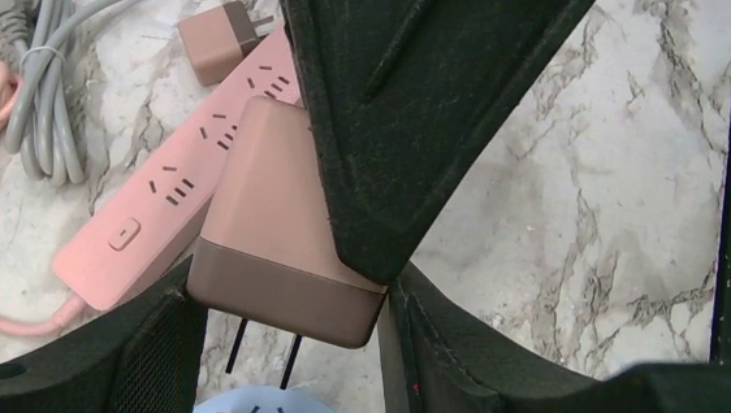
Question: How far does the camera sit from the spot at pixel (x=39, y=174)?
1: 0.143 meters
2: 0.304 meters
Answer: 2

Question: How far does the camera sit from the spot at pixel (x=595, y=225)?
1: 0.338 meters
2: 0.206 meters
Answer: 1

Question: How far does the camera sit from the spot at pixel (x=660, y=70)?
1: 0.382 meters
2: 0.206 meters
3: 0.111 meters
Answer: 1

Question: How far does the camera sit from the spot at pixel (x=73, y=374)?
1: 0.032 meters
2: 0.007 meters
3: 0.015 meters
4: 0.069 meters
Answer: 4

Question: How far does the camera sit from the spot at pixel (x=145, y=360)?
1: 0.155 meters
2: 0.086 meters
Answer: 2

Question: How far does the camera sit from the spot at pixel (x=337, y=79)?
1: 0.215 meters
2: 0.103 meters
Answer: 2

